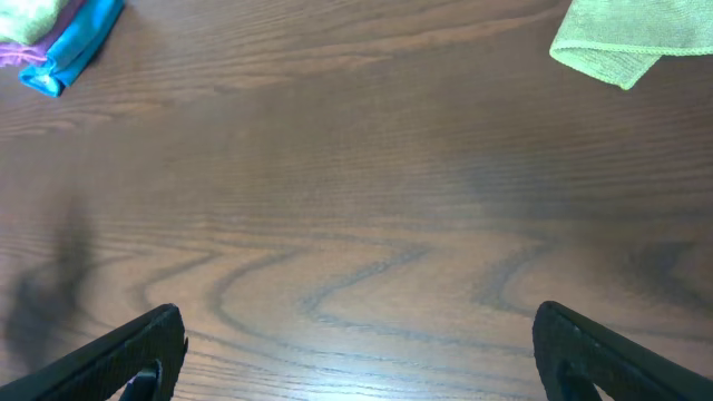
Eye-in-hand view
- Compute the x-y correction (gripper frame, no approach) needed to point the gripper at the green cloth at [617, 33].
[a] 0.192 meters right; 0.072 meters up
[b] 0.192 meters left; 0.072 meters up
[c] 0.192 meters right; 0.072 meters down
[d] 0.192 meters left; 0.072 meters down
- a
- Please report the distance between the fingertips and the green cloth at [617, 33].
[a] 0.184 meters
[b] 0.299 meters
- b
